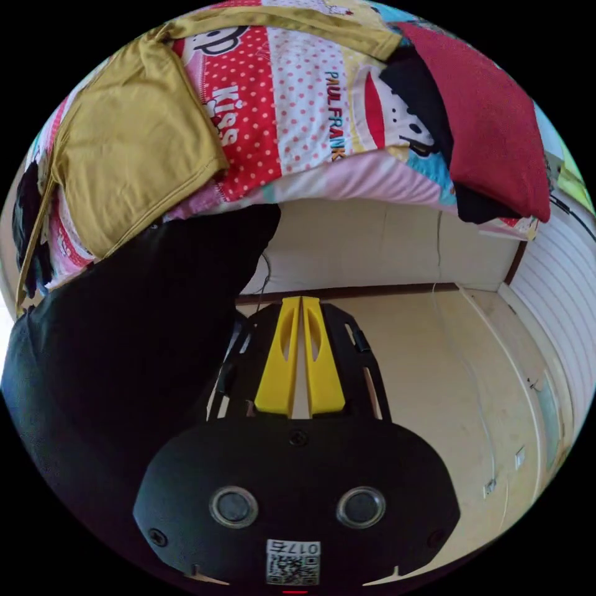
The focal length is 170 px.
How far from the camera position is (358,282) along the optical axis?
3.455ft

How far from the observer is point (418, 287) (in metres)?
1.04

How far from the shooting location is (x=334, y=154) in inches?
7.87

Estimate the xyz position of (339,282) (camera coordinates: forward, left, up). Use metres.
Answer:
(1.048, -0.259, 0.144)

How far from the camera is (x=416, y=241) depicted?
859 mm

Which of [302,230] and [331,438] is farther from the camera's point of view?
[302,230]

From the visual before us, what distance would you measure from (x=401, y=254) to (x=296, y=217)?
2.148ft

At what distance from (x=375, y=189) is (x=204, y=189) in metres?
0.29

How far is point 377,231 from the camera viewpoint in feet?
2.73

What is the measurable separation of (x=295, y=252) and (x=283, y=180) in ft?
2.29

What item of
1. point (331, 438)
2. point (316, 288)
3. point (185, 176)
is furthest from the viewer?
point (316, 288)

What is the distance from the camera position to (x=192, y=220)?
0.28 meters

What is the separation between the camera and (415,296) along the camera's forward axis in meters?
1.00

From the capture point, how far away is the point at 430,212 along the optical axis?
74.2cm

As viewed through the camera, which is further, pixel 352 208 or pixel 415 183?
pixel 352 208

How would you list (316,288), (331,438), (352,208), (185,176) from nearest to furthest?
(331,438) < (185,176) < (352,208) < (316,288)

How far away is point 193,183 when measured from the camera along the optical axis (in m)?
0.20

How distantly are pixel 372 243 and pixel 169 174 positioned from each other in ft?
3.09

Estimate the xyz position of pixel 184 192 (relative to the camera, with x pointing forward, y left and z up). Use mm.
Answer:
(211, 183, 183)

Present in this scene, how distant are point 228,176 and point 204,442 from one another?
0.31 meters

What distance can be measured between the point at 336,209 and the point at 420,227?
0.53m

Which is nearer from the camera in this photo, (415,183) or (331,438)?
(331,438)

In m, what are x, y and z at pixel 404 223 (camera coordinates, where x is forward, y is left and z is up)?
(0.798, -0.591, 0.452)
